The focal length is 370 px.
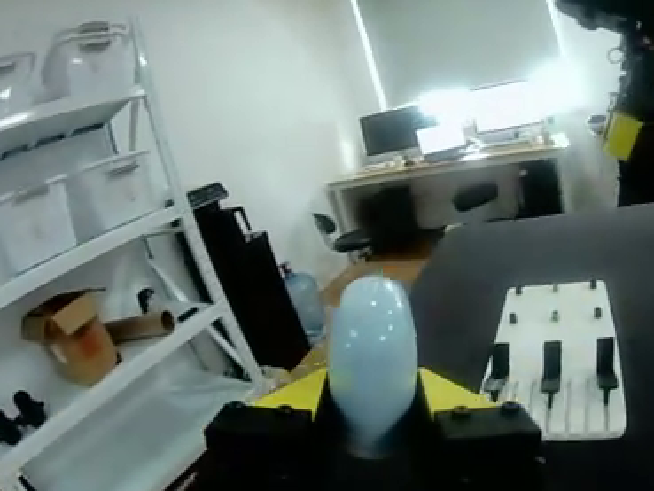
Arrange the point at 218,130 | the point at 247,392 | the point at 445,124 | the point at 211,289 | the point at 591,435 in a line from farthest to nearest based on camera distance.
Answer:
the point at 445,124, the point at 218,130, the point at 247,392, the point at 211,289, the point at 591,435

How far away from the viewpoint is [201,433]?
4.307 feet

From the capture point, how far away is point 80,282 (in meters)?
1.381

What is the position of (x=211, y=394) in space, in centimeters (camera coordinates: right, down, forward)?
(-54.2, 68.1, 156.6)

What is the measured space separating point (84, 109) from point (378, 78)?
2.466 meters

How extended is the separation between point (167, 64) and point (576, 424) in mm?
2220

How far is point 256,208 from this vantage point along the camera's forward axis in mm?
2273

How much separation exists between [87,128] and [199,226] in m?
0.719

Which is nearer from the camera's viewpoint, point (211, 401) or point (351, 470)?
point (351, 470)

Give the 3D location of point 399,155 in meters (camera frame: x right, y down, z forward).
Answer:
(0.572, -0.721, 2.873)

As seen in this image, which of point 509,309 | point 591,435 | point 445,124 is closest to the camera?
point 591,435

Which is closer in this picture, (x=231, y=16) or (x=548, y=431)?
(x=548, y=431)

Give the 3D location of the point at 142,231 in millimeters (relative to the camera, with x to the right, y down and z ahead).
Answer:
(-643, -44, 1185)

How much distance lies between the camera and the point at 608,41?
1.807 meters

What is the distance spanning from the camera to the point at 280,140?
8.045ft

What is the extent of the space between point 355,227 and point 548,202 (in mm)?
1512

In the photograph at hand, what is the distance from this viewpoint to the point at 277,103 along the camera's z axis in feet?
7.971

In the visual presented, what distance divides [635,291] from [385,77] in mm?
2891

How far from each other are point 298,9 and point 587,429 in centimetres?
317.9

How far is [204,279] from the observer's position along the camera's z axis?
1397 millimetres

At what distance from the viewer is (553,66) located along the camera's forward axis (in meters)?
2.114

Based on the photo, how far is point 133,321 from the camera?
49.45 inches

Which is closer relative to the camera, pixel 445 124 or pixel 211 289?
pixel 211 289
